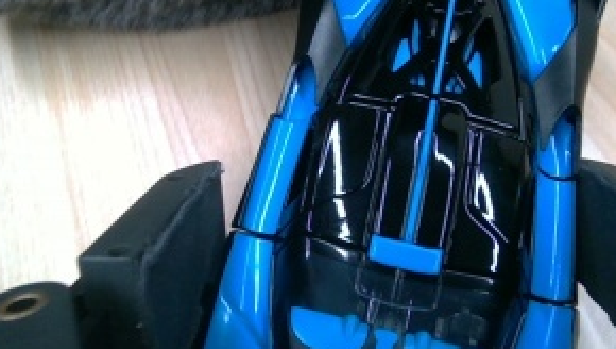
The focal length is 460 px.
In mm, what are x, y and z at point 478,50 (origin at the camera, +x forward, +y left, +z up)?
(82, -32, 23)

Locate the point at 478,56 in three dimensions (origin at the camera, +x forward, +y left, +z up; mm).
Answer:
(82, -32, 22)

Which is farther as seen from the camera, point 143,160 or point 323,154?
point 143,160

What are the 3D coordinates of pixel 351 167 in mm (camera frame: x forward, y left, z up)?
(82, -8, 1)

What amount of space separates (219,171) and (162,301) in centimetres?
3.0

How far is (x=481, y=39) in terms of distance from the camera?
8.2 centimetres

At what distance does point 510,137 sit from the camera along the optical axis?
0.08m

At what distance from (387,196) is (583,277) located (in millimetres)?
39

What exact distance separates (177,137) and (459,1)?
7.7 cm

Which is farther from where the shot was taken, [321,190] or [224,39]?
[224,39]

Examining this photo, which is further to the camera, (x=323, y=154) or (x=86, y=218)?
(x=86, y=218)

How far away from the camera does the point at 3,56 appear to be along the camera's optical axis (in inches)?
5.36

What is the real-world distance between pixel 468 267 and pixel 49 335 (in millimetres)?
60

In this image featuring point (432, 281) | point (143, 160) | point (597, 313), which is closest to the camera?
point (432, 281)

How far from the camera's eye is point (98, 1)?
12.8 centimetres

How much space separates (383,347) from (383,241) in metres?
0.02

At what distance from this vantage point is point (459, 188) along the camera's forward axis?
78 millimetres

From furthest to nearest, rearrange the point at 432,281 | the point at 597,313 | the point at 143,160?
the point at 143,160, the point at 597,313, the point at 432,281

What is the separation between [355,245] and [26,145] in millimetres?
94

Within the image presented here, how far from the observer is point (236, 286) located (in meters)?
0.08

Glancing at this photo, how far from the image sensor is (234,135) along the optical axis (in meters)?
0.12

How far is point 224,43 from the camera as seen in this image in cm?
13.2

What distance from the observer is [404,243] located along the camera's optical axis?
0.253 ft
